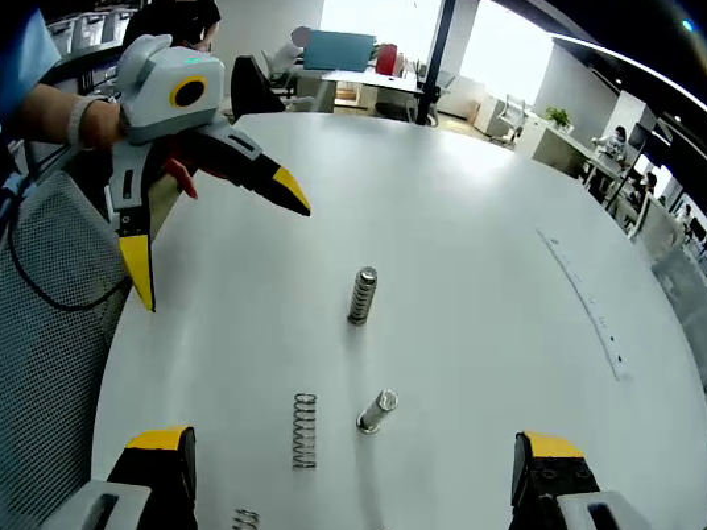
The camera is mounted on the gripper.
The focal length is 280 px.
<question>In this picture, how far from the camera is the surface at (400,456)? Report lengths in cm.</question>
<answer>Around 15.8cm.</answer>
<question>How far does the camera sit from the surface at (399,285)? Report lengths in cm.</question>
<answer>Around 27.0cm.</answer>
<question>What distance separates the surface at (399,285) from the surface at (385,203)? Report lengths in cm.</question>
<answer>Around 14.4cm.</answer>
